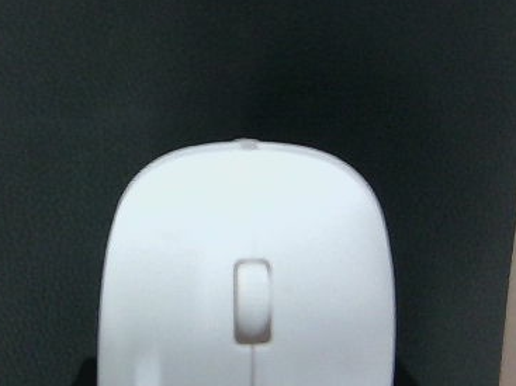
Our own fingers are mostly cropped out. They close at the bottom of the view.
- How far is the mouse from me, looking through this camera? Tell me briefly.
- The mouse lies at roughly 12.5 centimetres from the camera.
